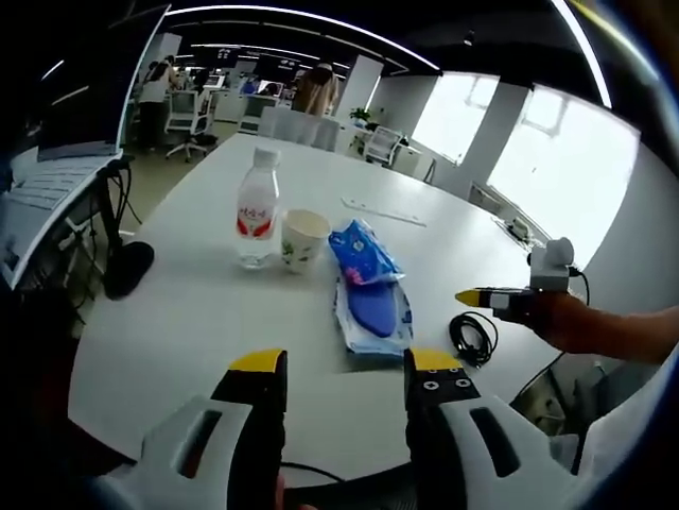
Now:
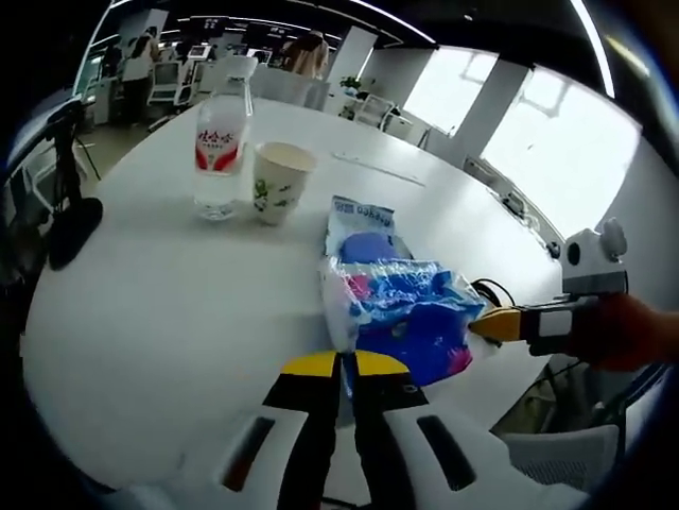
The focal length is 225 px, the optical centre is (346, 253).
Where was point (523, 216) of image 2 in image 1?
[528, 240]
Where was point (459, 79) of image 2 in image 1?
[464, 104]
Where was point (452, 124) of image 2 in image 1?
[459, 152]
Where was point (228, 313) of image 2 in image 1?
[268, 342]
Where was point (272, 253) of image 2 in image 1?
[297, 297]
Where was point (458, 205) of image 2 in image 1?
[458, 242]
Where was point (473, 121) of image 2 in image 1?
[479, 148]
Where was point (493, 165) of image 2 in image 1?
[499, 190]
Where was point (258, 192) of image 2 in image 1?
[285, 250]
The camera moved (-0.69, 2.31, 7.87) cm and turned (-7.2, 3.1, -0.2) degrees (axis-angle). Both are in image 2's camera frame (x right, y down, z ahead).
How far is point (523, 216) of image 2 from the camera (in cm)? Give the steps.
Same point in image 1: (528, 240)
Lens distortion: too large to triangulate
Depth ≈ 134.6 cm
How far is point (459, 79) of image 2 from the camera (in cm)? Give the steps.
Same point in image 1: (464, 104)
Lens distortion: too large to triangulate
Depth ≈ 256.4 cm
